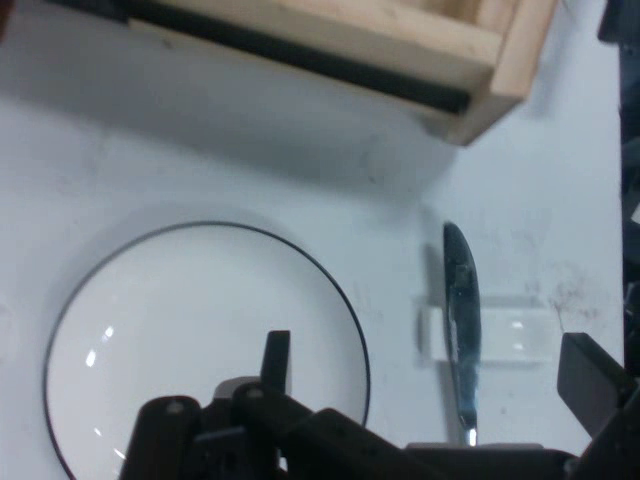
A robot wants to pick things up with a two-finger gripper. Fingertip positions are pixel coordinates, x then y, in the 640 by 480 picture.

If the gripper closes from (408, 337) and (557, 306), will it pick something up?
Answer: Yes

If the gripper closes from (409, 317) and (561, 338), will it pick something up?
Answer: Yes

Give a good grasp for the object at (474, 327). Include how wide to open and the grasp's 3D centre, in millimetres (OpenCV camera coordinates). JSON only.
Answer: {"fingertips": [[409, 341], [556, 303]], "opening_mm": 88, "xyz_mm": [94, 48, 353]}

